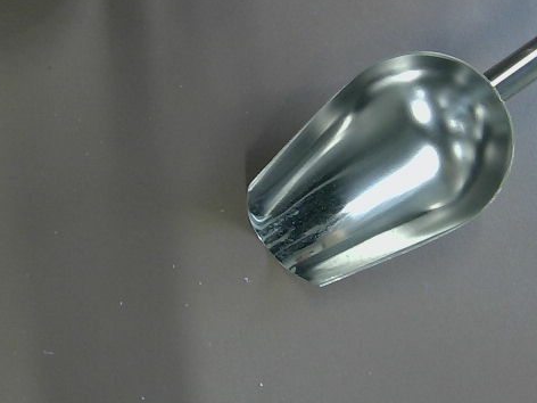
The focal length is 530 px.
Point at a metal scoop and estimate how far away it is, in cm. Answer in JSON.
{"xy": [405, 155], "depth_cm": 29.0}
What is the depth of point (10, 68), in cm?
30.9
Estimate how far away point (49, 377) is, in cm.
30.9
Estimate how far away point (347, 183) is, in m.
0.29
